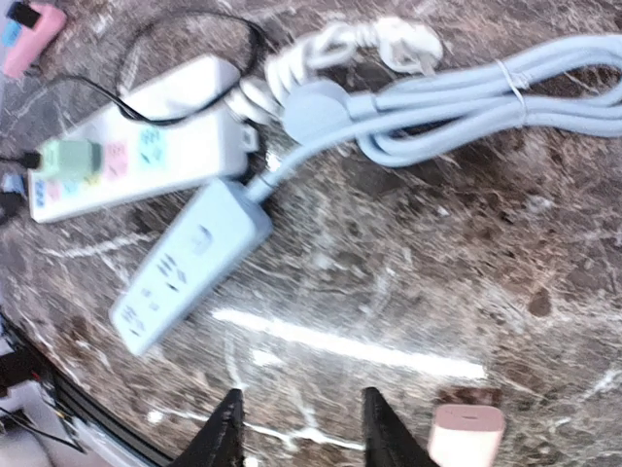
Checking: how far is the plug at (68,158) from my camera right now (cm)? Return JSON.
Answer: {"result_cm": 20.8}
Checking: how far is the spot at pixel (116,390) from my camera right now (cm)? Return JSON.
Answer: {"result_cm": 31.6}
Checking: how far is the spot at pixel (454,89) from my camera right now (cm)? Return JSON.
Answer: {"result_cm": 14.2}
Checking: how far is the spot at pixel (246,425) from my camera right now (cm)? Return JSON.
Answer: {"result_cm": 24.0}
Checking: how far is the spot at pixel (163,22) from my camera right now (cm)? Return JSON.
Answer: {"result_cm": 23.7}
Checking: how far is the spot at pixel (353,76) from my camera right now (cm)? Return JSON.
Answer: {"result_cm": 18.1}
